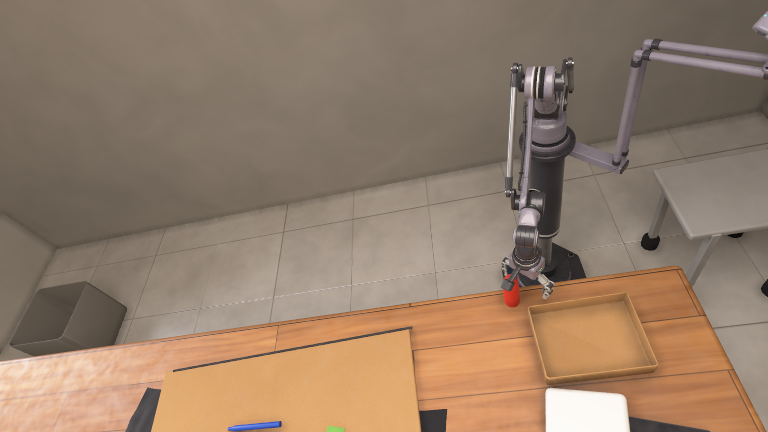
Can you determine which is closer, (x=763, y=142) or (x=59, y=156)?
(x=763, y=142)

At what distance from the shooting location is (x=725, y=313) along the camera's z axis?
1788 millimetres

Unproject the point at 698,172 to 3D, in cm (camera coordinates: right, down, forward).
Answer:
(114.4, -15.8, 160.8)

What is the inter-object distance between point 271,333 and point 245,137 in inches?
52.00

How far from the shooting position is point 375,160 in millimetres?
2563

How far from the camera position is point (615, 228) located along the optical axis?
214.3 centimetres

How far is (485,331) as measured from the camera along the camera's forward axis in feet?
4.134

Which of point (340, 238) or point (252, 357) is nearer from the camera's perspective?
point (252, 357)

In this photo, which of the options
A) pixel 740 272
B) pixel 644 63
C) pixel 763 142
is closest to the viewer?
pixel 644 63

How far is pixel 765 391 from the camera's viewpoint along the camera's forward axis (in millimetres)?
1598

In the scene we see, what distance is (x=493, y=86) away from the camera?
2185 mm

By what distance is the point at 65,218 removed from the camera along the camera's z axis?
2919 mm

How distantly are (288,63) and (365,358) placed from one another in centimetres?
142.3

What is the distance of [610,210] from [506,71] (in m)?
0.864

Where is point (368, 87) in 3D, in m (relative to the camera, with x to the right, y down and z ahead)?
(-0.076, -0.632, 2.176)

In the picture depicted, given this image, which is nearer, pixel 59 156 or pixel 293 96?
pixel 293 96

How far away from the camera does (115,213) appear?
2889 mm

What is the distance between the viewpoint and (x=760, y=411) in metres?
1.567

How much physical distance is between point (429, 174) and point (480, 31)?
91.5 centimetres

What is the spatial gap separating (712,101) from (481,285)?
60.65 inches

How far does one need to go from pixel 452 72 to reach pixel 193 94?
127.5 centimetres

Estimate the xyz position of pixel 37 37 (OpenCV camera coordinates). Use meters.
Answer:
(-1.522, -0.784, 1.943)

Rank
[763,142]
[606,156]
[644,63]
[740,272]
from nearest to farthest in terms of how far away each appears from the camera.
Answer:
[644,63], [606,156], [740,272], [763,142]
